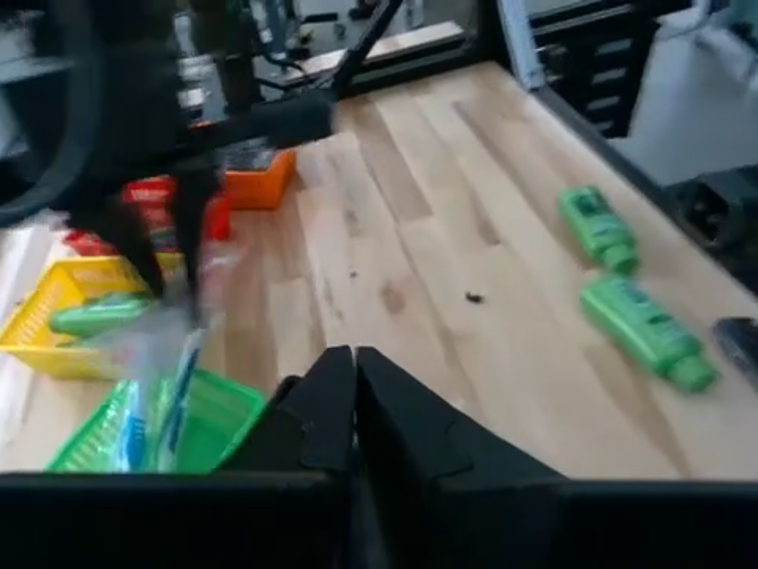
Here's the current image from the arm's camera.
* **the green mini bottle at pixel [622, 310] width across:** 1.5 inches
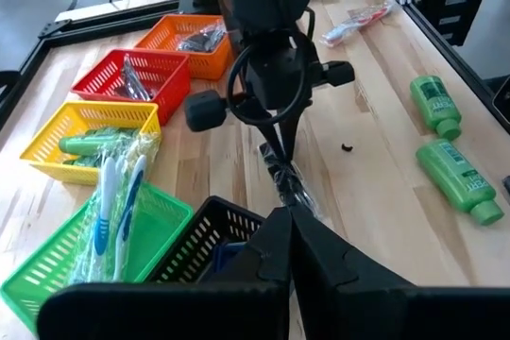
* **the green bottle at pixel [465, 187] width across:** 1.6 inches
